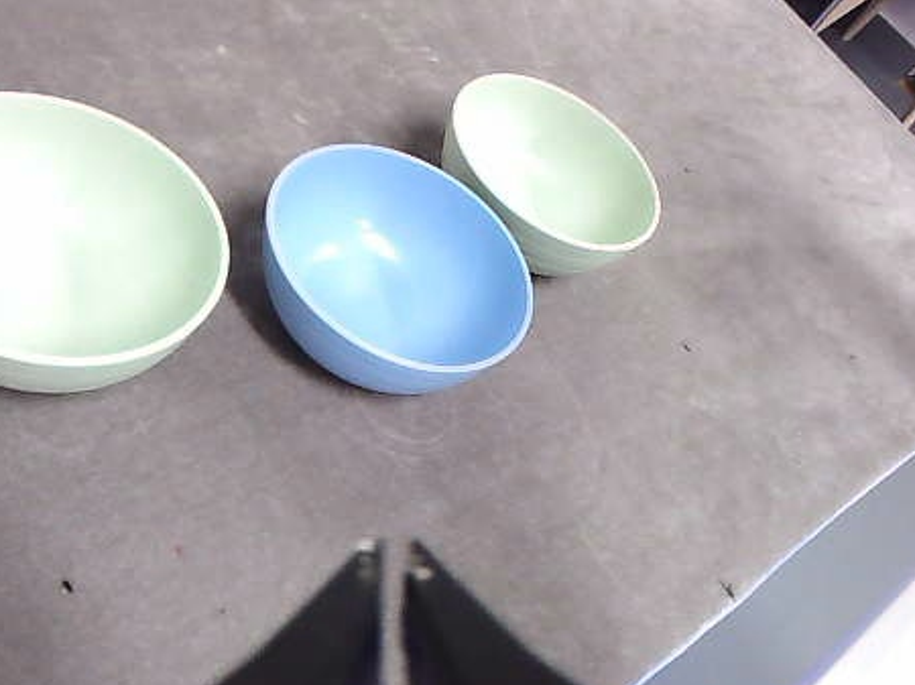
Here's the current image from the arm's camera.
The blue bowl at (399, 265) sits 376 mm from the gripper's fingertips.
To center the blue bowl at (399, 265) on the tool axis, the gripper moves 2 mm right and 39 mm down.
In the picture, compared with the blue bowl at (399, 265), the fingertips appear lower.
